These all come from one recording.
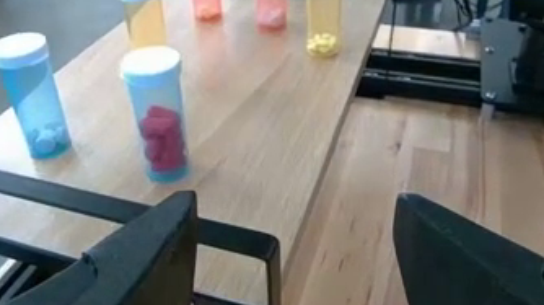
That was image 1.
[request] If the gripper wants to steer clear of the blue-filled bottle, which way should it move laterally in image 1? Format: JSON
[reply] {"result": "right"}
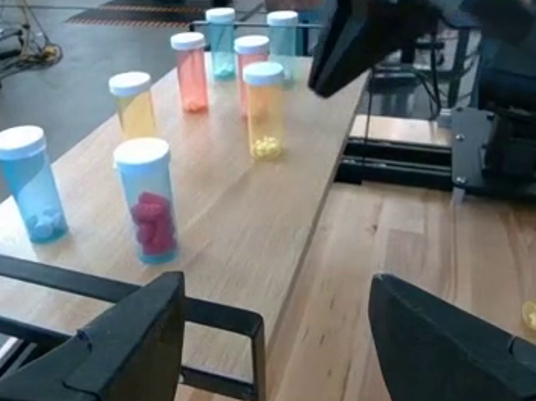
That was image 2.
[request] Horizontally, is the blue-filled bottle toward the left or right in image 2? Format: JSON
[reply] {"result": "left"}
